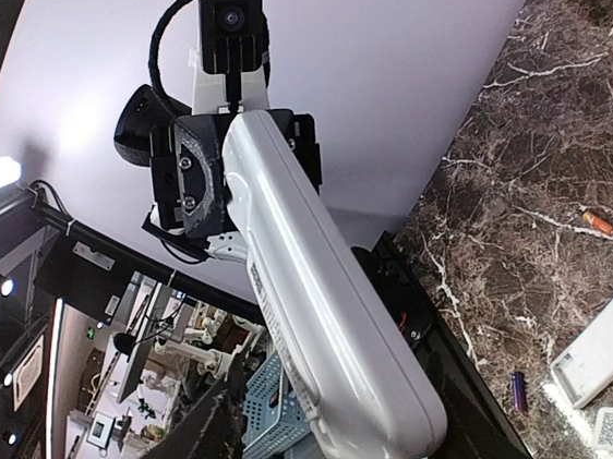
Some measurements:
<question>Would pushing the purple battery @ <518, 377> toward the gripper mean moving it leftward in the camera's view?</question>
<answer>yes</answer>
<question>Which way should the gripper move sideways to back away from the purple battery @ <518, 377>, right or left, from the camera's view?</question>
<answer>left</answer>
